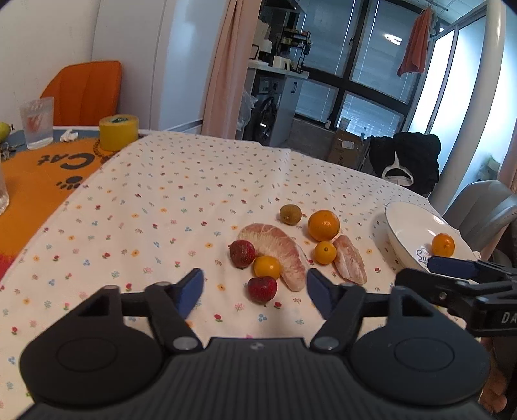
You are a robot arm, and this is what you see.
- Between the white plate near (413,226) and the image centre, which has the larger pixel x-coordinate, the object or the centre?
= the object
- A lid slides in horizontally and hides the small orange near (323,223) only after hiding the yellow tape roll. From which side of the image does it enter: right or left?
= left
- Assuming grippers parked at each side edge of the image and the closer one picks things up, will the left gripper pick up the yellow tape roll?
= yes
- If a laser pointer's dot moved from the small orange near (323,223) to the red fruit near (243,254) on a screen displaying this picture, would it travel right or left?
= left
